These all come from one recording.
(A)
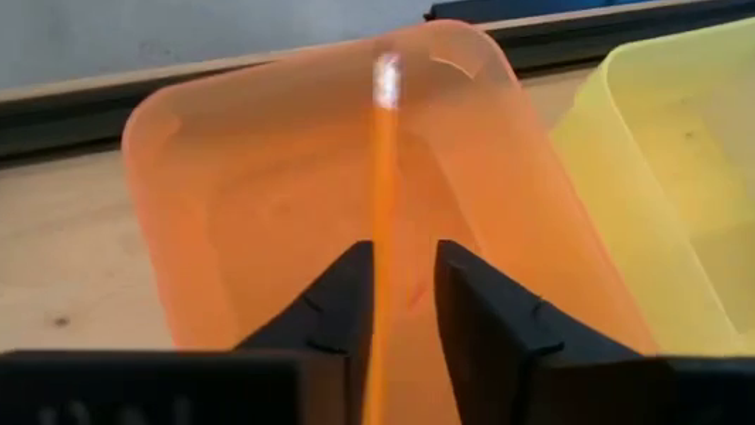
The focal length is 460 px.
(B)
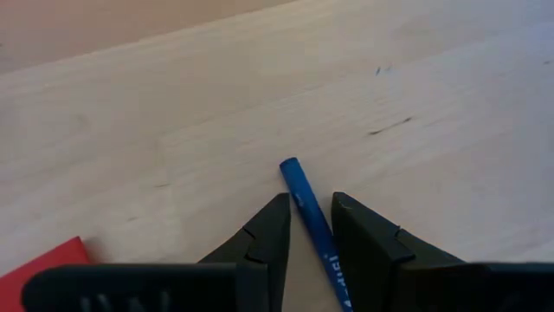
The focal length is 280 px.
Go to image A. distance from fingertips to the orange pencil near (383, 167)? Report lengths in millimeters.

I'd put it at 100 mm.

